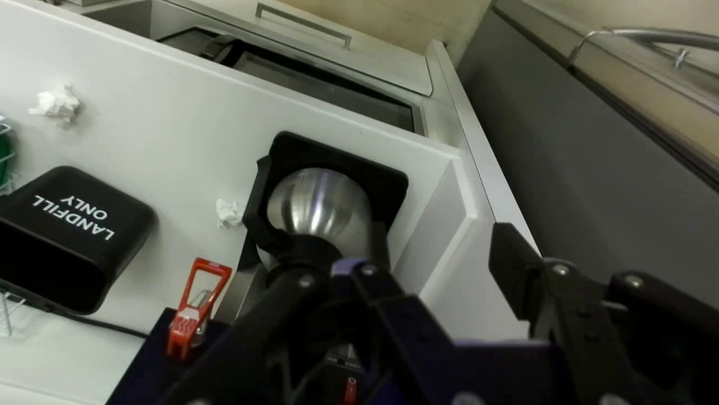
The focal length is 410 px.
Question: Range to the white side wall at (471, 169), in mm? Return JSON.
Answer: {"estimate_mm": 565}

Question: What's the camera's distance to point (64, 45), in mm? Return JSON.
Answer: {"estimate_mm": 557}

Question: is point (264, 225) nearer to camera compared to point (336, 230)
Return JSON.
Answer: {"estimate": true}

Question: Is point (408, 232) further back in the scene than point (401, 108)? Return JSON.
Answer: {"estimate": false}

